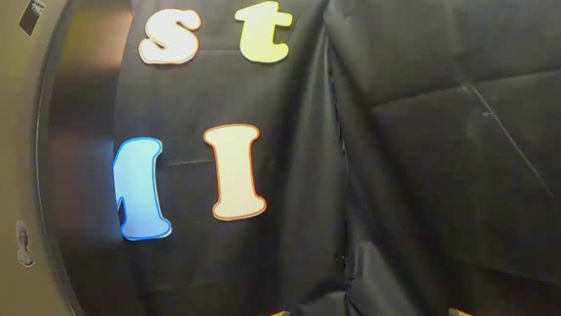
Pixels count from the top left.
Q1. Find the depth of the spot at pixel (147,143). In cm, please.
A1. The image puts the spot at pixel (147,143) at a depth of 79.5 centimeters.

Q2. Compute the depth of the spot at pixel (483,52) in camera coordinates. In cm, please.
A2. Relative to the camera, the spot at pixel (483,52) sits at a depth of 42.4 centimeters.

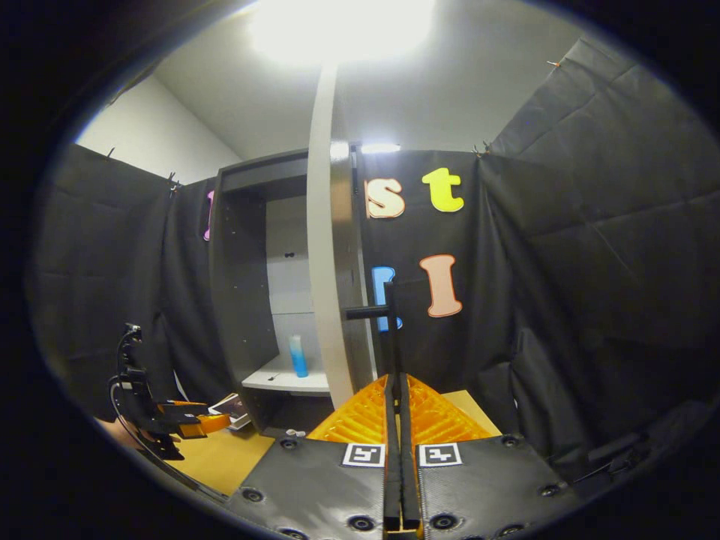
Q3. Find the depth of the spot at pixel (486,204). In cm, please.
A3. The image puts the spot at pixel (486,204) at a depth of 108.9 centimeters.

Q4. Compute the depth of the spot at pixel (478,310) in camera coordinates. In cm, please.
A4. Relative to the camera, the spot at pixel (478,310) sits at a depth of 101.4 centimeters.

